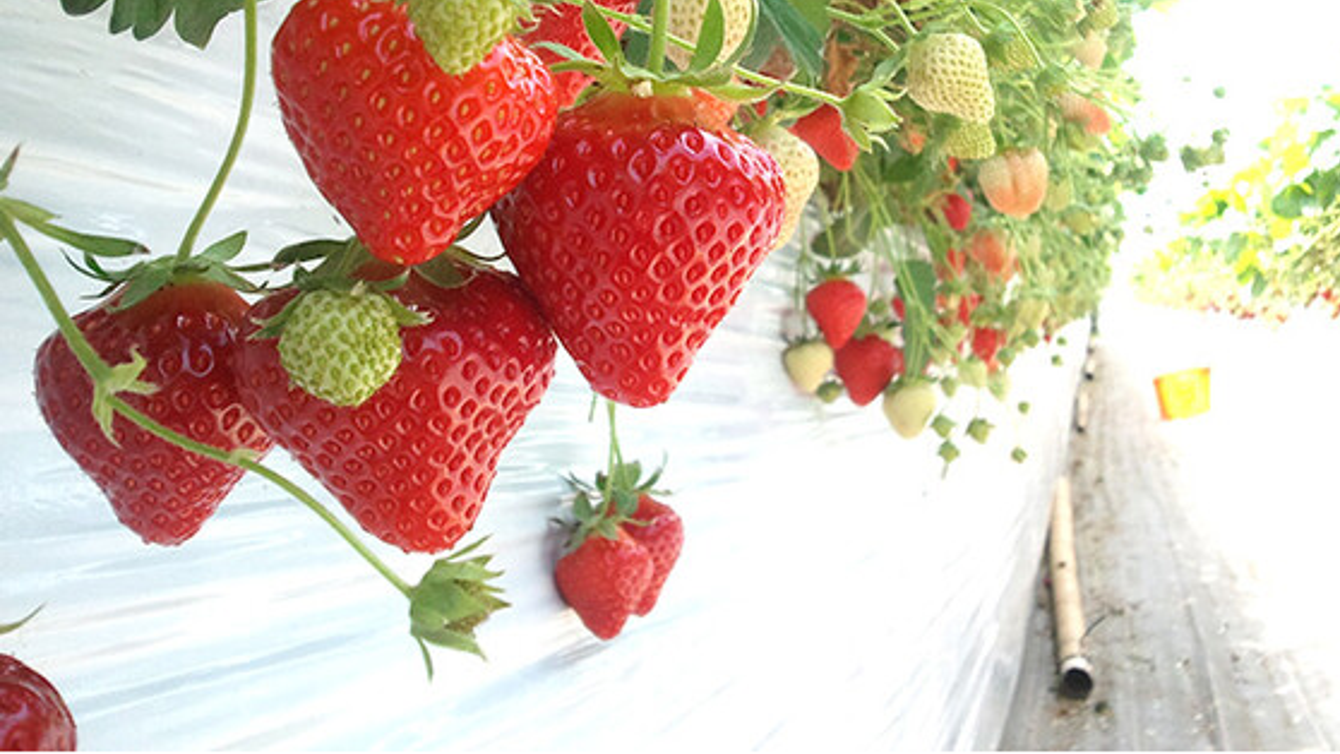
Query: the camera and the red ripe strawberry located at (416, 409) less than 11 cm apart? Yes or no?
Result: No
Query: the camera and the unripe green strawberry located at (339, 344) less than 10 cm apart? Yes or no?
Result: No
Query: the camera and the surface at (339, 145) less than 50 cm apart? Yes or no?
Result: Yes
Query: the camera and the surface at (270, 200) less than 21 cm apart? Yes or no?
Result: No
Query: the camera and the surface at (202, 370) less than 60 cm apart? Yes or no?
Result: Yes
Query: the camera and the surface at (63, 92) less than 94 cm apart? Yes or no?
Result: Yes
